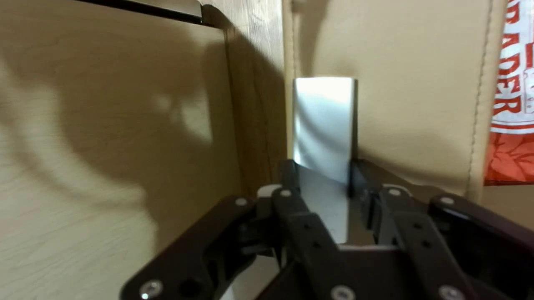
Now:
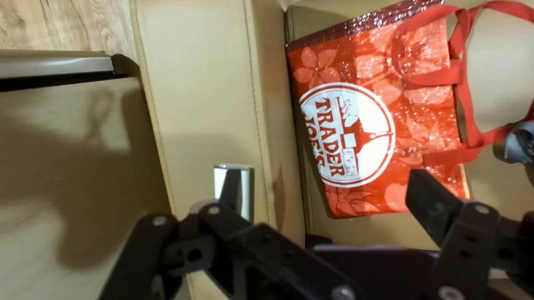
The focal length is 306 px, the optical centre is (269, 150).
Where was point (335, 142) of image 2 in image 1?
[515, 57]
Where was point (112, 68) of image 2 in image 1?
[200, 15]
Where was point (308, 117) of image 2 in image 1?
hidden
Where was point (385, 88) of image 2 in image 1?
out of view
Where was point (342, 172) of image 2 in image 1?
[516, 108]
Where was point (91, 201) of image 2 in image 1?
[164, 145]
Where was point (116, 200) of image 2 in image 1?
[188, 152]
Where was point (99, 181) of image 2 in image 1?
[174, 126]
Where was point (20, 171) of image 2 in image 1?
[99, 92]
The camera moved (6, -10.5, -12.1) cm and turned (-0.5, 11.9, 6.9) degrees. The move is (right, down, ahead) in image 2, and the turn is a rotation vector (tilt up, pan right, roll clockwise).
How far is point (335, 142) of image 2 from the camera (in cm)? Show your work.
Match in image 1: (515, 57)
Lens distortion: small
Corrected for the turn = (515, 57) rotated by (0.5, -11.9, -6.9) degrees = (414, 44)
Disparity in y = 44 − 142 = -98 px
Pixels from centre = 44 − 150 = -106 px
Depth = (focal length × move down − pixels from centre × move ahead) / disparity = (306 × (-10.5) − (-106) × (-12.1)) / (-98) = (-3213 − 1282.6) / (-98) = -4495.6 / (-98) = 45.9 cm
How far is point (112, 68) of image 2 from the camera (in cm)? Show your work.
Match in image 1: (200, 15)
Lens distortion: small
Corrected for the turn = (200, 15) rotated by (0.5, -11.9, -6.9) degrees = (111, 15)
Disparity in y = 15 − 68 = -53 px
Pixels from centre = 15 − 150 = -135 px
Depth = (focal length × move down − pixels from centre × move ahead) / disparity = (306 × (-10.5) − (-135) × (-12.1)) / (-53) = (-3213 − 1633.5) / (-53) = -4846.5 / (-53) = 91.4 cm
